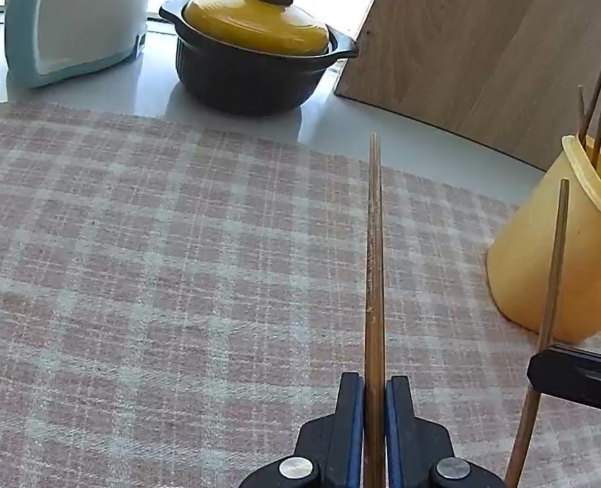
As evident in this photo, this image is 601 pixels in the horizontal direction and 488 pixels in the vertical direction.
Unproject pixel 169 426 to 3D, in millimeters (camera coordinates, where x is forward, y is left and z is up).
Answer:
(192, 71, -91)

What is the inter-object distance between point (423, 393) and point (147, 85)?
370mm

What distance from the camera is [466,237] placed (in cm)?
36.2

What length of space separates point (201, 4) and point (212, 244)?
0.739 ft

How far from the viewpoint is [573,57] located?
419 mm

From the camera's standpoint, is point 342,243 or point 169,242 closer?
point 169,242

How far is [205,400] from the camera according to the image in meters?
0.21

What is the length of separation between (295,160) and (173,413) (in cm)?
23.5

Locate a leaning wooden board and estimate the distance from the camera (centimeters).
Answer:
[517,12], 38.8 centimeters

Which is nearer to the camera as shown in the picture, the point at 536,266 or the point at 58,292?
the point at 58,292

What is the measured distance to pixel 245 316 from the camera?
0.25 meters

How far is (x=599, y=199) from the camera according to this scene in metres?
0.21

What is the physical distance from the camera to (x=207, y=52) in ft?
1.06

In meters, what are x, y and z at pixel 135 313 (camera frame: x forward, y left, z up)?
(0.227, 0.097, -0.038)

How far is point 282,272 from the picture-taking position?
0.28 metres

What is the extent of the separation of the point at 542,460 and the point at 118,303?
0.30m

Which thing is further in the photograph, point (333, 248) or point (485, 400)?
point (333, 248)

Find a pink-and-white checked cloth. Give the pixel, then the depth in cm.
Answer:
(99,274), 23.5 cm

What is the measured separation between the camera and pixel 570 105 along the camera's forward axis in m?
0.47

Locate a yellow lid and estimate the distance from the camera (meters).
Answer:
[262, 45], 0.326 meters
